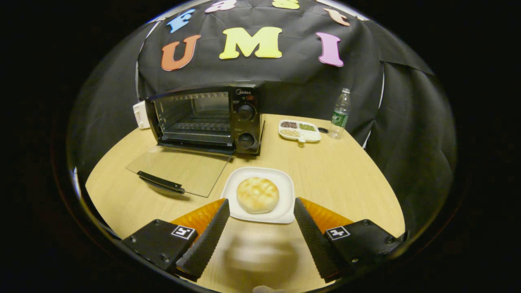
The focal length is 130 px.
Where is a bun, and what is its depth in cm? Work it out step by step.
Position in the image: (257, 194)
Edges: (236, 195), (279, 195)
Span in pixels = 279 − 236 = 43 px
Actual span ≈ 7.5 cm
Distance = focal length × actual span ÷ span in pixels = 130 × 7.5 ÷ 43 = 22.7 cm
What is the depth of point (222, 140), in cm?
34.7
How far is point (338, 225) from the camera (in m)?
0.077
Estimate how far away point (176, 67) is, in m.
0.512
